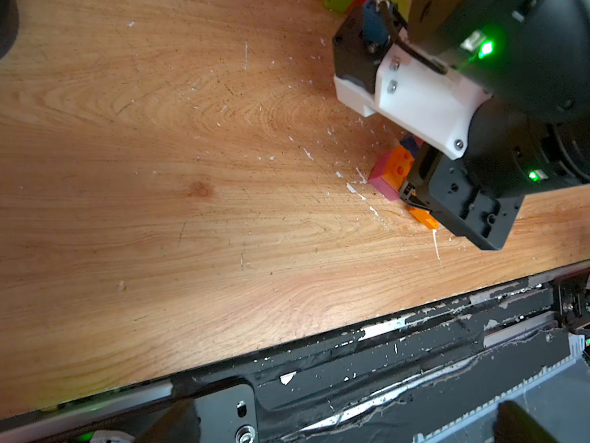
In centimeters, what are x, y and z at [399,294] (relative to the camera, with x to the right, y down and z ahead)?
(11.4, 7.4, 33.2)

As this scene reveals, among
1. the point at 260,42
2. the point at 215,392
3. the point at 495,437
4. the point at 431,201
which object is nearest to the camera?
the point at 495,437

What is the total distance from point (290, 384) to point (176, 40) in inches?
10.77

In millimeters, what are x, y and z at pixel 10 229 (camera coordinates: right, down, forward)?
(-164, 5, 217)

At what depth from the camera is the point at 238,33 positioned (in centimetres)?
29.1

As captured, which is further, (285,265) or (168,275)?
(285,265)

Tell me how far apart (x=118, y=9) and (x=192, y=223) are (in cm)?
15.0

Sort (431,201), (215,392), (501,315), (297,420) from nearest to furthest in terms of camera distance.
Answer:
(431,201) < (215,392) < (297,420) < (501,315)

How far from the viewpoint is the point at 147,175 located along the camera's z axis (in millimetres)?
250

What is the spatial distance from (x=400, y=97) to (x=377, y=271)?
17.5 centimetres

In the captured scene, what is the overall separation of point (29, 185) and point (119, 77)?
8.8 cm

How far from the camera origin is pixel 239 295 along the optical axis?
0.265 m

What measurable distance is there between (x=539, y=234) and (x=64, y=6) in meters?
0.591

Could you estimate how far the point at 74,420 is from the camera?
0.218 metres

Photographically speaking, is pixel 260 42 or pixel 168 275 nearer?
pixel 168 275

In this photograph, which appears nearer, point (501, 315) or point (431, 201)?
point (431, 201)

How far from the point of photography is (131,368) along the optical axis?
23.1cm

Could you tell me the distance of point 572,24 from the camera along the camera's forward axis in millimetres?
108

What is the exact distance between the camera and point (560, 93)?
0.406 ft

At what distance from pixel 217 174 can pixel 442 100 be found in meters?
0.174

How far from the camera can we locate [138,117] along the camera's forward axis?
25.2 centimetres

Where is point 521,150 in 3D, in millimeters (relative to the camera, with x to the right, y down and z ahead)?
(132, -39, 171)

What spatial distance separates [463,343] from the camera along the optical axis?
36.4cm
